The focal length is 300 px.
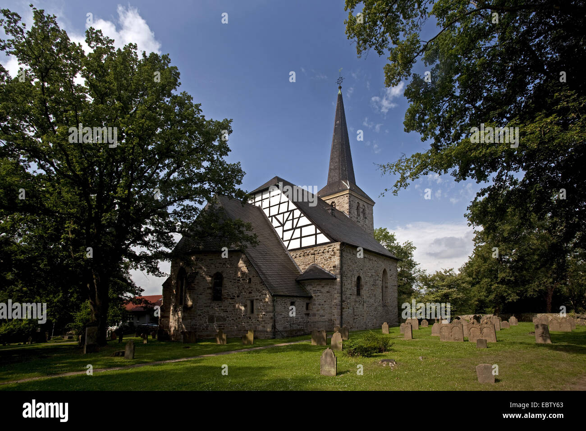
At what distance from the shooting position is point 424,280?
30031 mm

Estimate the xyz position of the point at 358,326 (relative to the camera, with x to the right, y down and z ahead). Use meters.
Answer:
(4.59, 7.80, 20.98)

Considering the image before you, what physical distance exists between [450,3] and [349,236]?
667 inches

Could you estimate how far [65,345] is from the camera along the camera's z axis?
19.2 metres

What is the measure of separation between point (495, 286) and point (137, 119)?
34.2 m

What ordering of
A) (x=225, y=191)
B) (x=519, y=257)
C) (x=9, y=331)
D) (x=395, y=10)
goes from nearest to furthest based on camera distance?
(x=395, y=10) → (x=225, y=191) → (x=9, y=331) → (x=519, y=257)

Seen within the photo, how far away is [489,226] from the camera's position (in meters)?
12.0

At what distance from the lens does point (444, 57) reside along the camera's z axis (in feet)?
32.4

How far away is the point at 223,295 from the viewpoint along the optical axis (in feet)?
58.7

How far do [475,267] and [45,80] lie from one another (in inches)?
1451

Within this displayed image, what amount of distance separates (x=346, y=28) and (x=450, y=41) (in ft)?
11.0

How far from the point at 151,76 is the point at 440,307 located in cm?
2849

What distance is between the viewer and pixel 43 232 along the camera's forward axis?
1339 centimetres

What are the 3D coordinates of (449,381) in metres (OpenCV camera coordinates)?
(3.51, 3.73, 6.69)

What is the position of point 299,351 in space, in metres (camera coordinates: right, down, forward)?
(0.27, 5.32, 11.61)

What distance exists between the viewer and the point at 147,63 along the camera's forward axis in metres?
14.2

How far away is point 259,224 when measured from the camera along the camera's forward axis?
2284 centimetres

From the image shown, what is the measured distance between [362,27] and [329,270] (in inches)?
564

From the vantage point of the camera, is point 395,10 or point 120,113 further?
point 120,113

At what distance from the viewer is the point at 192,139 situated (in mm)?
14750
